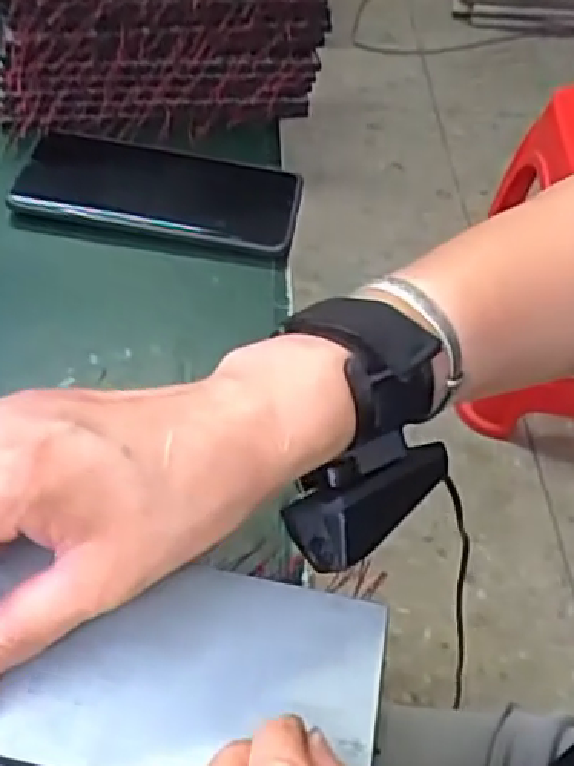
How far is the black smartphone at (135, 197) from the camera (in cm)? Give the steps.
Edge pixels: (21, 171), (296, 219)
Physical size across the view ~ 16.5 cm
Size in pixels = sqrt((296 - 21)**2 + (219 - 171)**2) = 279 px
Focal length ~ 860 px
Distance from the camera = focal length * physical size / size in pixels = 860 * 16.5 / 279 = 50.9 cm
